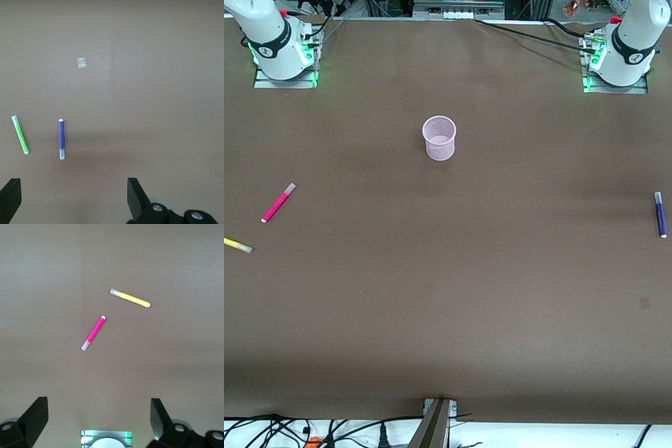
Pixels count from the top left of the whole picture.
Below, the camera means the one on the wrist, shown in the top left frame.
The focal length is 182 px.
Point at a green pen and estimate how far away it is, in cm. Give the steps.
Location: (20, 135)
Opposite edges: (13, 116), (27, 153)
Size in the image = sqrt((27 - 13)**2 + (153 - 116)**2) = 40 px
Real size ~ 13.2 cm
Depth = focal length * real size / size in the image = 182 * 13.2 / 40 = 60.1 cm
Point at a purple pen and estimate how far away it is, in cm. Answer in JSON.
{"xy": [61, 139], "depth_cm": 58.9}
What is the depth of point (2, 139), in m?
0.601
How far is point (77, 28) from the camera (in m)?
0.543
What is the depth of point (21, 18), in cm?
54.6
